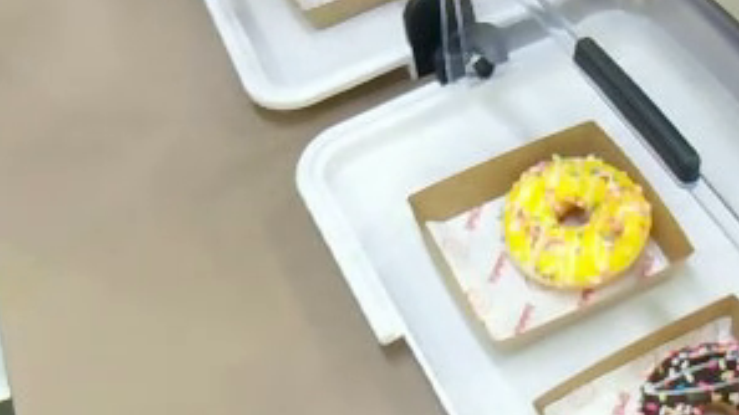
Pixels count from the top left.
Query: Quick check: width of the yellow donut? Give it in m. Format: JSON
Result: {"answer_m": 0.09}
